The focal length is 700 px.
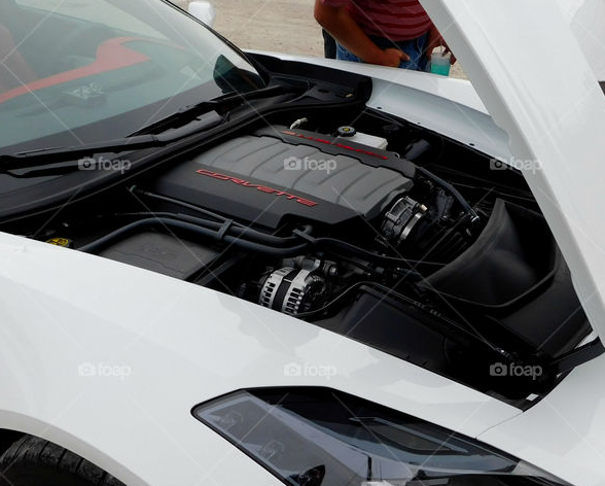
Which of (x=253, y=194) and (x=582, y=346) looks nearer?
(x=582, y=346)

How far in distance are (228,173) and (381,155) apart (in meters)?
0.45

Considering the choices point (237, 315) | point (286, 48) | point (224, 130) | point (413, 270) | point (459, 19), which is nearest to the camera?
point (459, 19)

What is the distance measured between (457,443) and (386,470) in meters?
0.14

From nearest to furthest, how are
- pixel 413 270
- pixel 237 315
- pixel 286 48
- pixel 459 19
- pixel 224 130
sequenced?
pixel 459 19 → pixel 237 315 → pixel 413 270 → pixel 224 130 → pixel 286 48

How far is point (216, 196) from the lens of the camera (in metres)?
1.79

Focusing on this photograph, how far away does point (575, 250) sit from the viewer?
47.3 inches

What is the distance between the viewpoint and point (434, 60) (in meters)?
3.84

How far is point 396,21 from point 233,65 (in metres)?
1.10

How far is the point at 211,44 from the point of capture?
2.47 metres

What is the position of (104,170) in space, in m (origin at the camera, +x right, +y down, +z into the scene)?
(-0.50, -0.18, 1.76)

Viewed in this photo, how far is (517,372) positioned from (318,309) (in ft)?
1.40

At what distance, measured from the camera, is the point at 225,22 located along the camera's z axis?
793 cm

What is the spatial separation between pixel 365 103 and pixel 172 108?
76 cm

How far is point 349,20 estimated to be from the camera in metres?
3.14

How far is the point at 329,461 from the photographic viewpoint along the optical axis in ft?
3.85

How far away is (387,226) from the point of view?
173 cm

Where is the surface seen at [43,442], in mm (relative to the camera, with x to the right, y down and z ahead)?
(-492, 378, 1313)

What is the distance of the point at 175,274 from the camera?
154cm

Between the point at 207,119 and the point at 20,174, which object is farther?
the point at 207,119

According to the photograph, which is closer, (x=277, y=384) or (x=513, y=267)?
(x=277, y=384)

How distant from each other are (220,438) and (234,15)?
7.76 metres

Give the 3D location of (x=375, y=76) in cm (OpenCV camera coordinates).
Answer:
(27, -63, 265)
